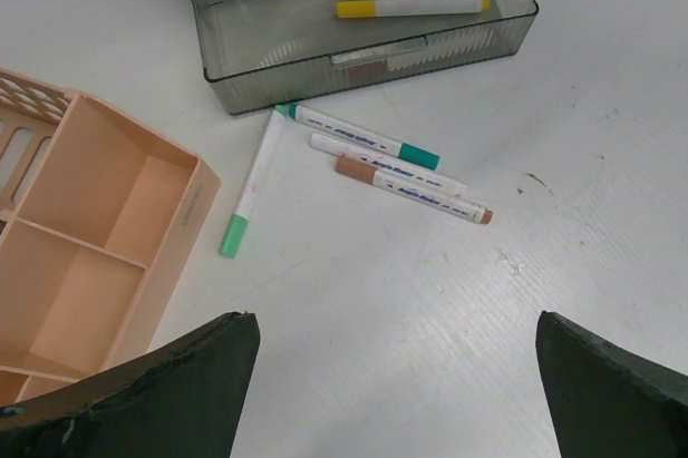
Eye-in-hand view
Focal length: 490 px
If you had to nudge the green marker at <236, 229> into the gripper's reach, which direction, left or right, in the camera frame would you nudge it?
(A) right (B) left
A
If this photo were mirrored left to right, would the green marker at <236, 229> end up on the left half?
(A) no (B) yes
A
